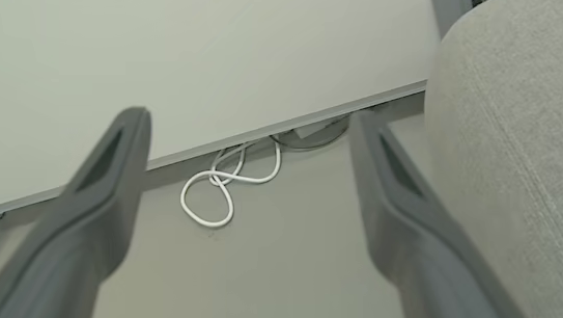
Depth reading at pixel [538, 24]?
approx. 37.1 centimeters
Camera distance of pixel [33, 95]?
approx. 82.9 centimeters
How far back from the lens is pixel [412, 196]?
approx. 8.3 centimeters
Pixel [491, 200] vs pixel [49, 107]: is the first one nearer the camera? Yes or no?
yes
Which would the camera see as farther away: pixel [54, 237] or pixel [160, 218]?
pixel [160, 218]
